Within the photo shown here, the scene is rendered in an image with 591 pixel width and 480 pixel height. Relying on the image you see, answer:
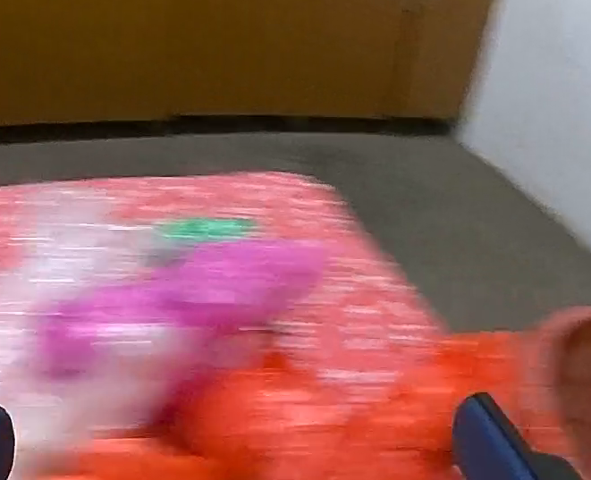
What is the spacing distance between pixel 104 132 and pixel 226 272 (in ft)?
5.147

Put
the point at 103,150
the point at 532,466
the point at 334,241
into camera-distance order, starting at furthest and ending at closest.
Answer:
the point at 103,150, the point at 334,241, the point at 532,466

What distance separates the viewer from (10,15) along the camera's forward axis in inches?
50.43

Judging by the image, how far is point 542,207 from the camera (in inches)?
69.86

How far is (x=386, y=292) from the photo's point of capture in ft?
1.356

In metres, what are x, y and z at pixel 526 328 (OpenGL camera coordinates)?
(0.555, -0.207, -1.225)

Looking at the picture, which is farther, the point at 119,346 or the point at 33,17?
the point at 33,17

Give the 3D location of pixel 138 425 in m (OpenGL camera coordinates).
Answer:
(-0.066, -0.079, -0.217)

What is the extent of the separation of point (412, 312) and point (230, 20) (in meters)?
1.380

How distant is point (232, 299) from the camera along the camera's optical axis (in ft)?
0.793

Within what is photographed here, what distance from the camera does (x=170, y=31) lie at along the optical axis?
150.5 centimetres

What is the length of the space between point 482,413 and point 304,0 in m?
1.684

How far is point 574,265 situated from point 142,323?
1576 mm

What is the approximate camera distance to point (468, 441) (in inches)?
4.15

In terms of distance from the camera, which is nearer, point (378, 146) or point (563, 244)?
point (563, 244)

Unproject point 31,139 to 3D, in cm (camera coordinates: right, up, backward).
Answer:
(-81.2, 31.7, -155.3)

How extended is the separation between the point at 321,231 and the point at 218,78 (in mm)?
1310

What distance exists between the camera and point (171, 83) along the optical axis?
5.263 feet

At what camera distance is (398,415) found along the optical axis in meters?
0.246

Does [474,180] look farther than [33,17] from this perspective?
Yes

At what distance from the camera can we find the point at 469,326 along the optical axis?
3.948 ft

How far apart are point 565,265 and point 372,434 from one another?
4.922 ft

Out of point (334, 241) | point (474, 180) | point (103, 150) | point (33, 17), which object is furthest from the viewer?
point (474, 180)
